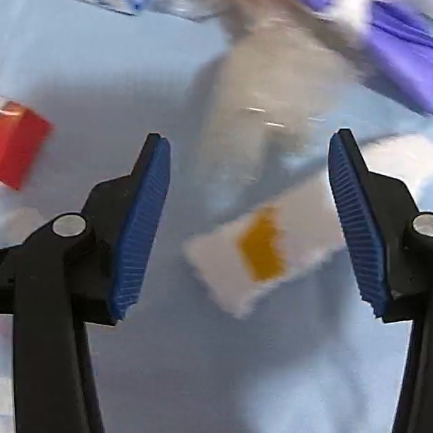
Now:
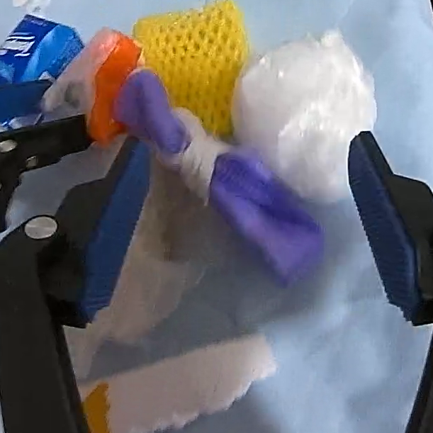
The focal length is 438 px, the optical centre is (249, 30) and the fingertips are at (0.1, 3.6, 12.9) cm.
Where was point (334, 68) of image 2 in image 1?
out of view
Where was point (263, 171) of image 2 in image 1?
[406, 6]
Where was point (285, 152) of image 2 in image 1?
out of view
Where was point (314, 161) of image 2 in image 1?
out of view
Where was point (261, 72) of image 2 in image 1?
out of view
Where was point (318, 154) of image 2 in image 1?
out of view
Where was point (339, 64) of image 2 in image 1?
out of view
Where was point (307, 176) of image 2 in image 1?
out of view
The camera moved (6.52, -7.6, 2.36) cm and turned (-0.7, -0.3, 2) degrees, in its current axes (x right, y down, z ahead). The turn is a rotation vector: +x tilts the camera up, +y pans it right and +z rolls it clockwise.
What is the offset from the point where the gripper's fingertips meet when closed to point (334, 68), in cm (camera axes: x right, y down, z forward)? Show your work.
In image 1: out of view, so can't triangulate
Estimated depth ≈ 15.9 cm
Right of the camera = (x - centre x) * depth / focal length = (334 - 249) * 15.9 / 438 = 3.1 cm
Down from the camera = (y - centre y) * depth / focal length = (68 - 30) * 15.9 / 438 = 1.4 cm
From the fingertips = (right, down, depth) - fingertips = (3.1, 1.4, 15.9) - (0.1, 3.6, 12.9) = (3.0, -2.2, 3.0) cm
If I closed now, would that point be between the fingertips? no
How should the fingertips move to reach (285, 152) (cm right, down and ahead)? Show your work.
In image 1: out of view, so can't triangulate
Estimated depth ≈ 14.6 cm
Right of the camera ≈ 1.3 cm
Down from the camera ≈ 4.2 cm
From the fingertips = (right, down, depth) - fingertips = (1.3, 4.2, 14.6) - (0.1, 3.6, 12.9) = (1.2, 0.6, 1.7) cm
If I closed now, would that point be between the fingertips? maybe
